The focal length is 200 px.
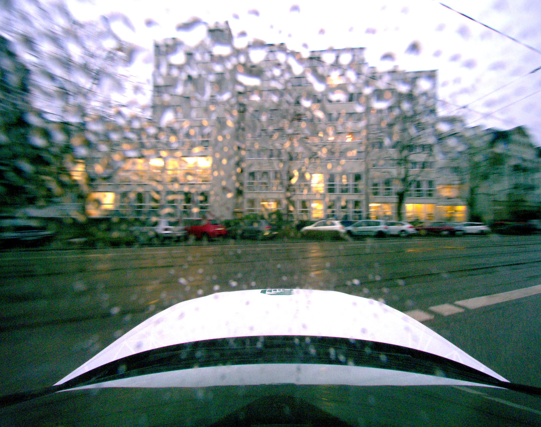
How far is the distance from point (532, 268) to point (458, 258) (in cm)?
182

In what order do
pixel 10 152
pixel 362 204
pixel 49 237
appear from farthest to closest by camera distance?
pixel 362 204, pixel 10 152, pixel 49 237

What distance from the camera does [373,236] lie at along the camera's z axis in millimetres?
18841

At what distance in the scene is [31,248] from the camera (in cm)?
903

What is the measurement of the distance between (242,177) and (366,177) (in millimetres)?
17295

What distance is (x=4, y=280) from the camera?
4.43m

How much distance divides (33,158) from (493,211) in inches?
2381

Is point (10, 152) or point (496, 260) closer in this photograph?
point (496, 260)

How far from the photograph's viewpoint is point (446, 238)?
54.0 ft

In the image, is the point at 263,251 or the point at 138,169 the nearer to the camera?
the point at 263,251

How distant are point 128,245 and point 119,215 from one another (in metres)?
15.5

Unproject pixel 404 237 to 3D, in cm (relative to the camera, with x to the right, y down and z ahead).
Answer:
(1128, 212, 1749)

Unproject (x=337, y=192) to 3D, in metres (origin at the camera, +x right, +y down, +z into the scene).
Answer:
(8.86, -2.70, 28.28)

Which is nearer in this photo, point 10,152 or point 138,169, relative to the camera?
point 10,152

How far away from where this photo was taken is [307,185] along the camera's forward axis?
33324 mm

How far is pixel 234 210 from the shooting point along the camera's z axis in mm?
27282

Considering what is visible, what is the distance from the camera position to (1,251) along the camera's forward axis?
8.66 metres

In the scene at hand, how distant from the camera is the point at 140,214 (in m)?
20.1

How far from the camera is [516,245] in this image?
12274 millimetres

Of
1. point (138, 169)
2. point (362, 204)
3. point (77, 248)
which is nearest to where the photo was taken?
point (77, 248)

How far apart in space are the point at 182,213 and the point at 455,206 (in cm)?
4055

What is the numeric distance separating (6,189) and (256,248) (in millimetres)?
17174

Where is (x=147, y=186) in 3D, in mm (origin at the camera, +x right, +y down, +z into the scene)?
(-13669, -2716, 21783)
